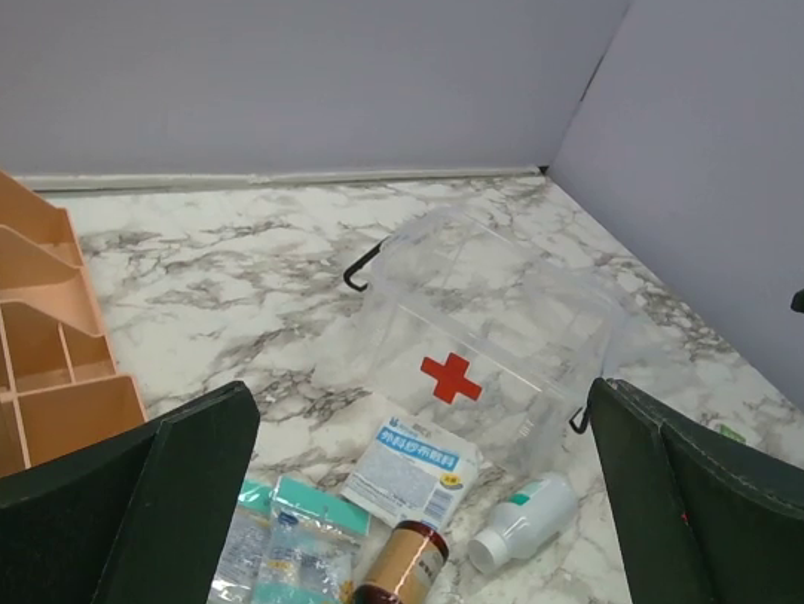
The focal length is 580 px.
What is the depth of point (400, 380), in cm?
52.6
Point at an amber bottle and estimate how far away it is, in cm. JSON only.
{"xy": [394, 573], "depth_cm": 38.3}
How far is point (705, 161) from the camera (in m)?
0.855
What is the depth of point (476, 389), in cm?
49.2
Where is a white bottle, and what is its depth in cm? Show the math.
Pixel: (523, 521)
Edges: (505, 500), (538, 549)
Size in pixels = √((538 − 505)² + (549 − 500)²) = 59 px
True size ≈ 4.6 cm
Depth = focal length × true size ÷ size in pixels = 580 × 4.6 ÷ 59 = 45.2 cm
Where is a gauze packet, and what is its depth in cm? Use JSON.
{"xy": [412, 466], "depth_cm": 48.2}
